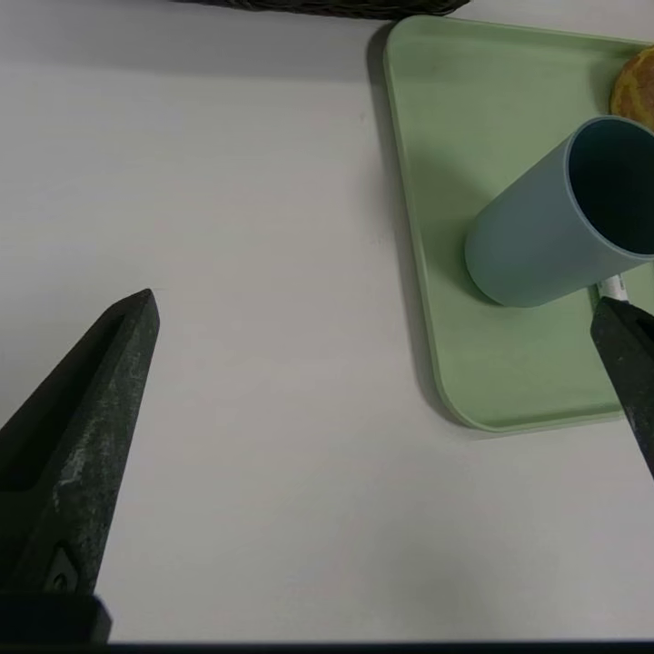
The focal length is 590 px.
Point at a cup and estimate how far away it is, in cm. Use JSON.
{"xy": [565, 227], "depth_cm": 26.4}
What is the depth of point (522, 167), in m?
0.385
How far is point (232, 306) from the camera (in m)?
0.309
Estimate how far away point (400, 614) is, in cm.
29.5
